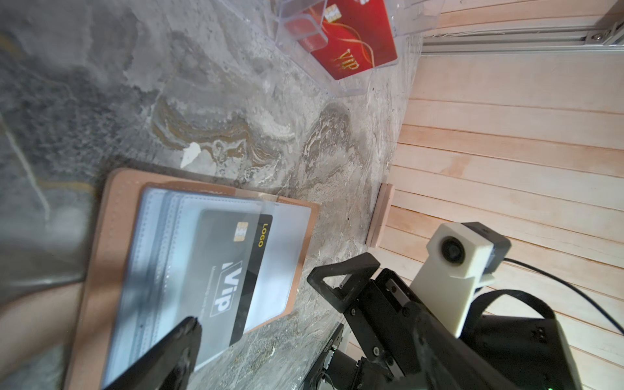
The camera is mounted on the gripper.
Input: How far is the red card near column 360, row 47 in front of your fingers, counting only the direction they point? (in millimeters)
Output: Something like 125 millimeters.
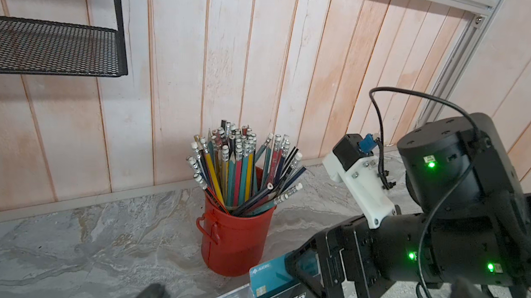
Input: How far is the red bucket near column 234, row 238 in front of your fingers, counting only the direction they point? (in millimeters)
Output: Something like 205 millimeters.
